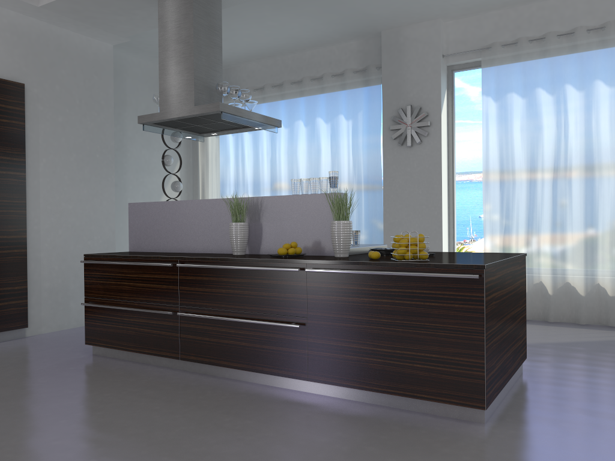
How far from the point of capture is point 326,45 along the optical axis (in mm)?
7149

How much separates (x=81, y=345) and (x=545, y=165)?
16.6 ft

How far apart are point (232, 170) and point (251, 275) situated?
4655 millimetres

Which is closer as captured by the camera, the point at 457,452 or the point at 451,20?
the point at 457,452

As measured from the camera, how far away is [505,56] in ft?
19.6

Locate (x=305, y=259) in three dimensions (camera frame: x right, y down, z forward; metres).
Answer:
(-0.01, 0.18, 3.38)

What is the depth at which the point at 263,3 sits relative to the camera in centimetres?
579

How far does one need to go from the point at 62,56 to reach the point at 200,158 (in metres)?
2.90

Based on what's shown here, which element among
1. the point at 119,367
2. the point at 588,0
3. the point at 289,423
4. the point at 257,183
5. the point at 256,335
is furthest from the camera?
the point at 257,183

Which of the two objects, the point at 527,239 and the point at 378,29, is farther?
the point at 378,29

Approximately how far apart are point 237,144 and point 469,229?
3593mm

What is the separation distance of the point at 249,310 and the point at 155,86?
5.40 metres

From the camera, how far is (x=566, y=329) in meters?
5.35

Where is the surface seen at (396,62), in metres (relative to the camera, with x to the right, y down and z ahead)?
(1.09, -2.07, 6.56)

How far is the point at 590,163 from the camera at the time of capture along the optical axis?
5537 mm

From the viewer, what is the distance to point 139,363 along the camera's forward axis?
13.8 ft

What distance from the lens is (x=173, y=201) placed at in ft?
15.0

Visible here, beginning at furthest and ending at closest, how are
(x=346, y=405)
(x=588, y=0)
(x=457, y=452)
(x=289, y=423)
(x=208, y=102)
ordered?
(x=588, y=0) → (x=208, y=102) → (x=346, y=405) → (x=289, y=423) → (x=457, y=452)

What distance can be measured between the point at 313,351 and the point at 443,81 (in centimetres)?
426

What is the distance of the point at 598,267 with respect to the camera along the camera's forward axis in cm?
554

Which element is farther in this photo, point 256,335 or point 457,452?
point 256,335

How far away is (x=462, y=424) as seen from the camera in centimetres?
283

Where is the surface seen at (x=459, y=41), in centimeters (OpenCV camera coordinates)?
(180, -224, 630)
